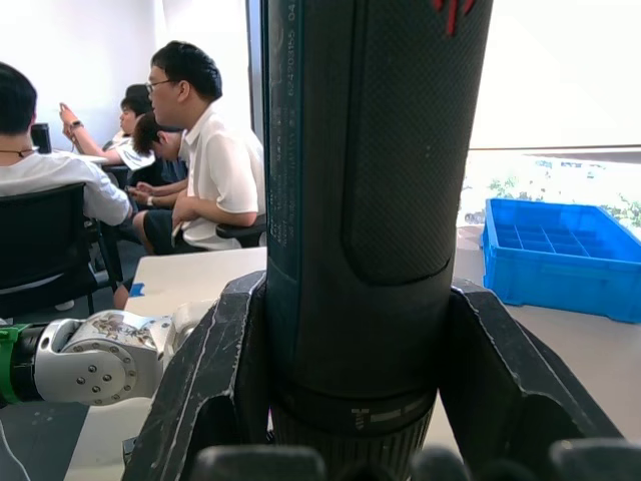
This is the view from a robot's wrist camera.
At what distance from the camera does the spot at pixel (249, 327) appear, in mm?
66 mm
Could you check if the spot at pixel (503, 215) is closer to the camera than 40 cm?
nope
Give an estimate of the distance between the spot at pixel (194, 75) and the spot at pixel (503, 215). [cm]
89.1 cm
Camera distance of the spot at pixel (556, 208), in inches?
26.5 in
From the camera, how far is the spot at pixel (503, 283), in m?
0.506 m
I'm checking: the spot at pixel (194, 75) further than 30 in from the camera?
yep
